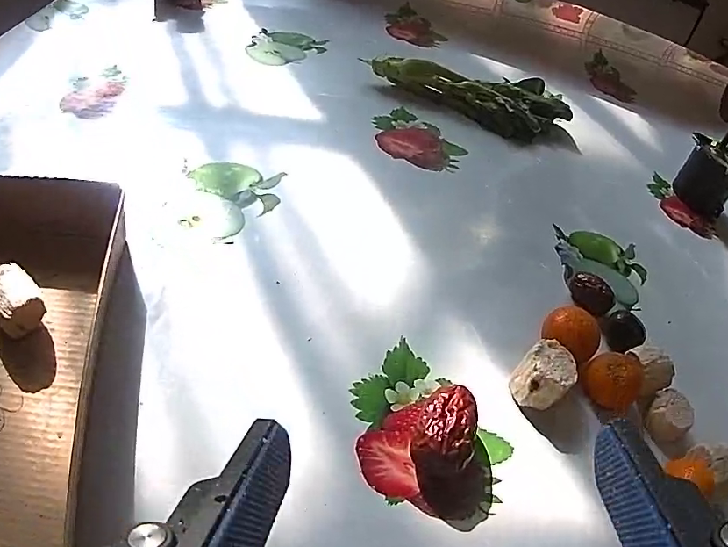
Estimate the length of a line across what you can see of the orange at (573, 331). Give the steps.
Real size ≈ 3.3 cm
Opposite edges: (549, 312), (596, 349)
Size in pixels = √((596 - 549)² + (349 - 312)²) = 60 px
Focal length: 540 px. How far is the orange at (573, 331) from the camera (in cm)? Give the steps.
Distance = focal length · real size / size in pixels = 540 · 3.3 / 60 = 29.7 cm
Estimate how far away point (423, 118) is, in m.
0.448
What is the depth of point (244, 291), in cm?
26.8
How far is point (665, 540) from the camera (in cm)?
7.3
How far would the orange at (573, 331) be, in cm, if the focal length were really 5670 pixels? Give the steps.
Distance = focal length · real size / size in pixels = 5670 · 3.3 / 60 = 311.9 cm
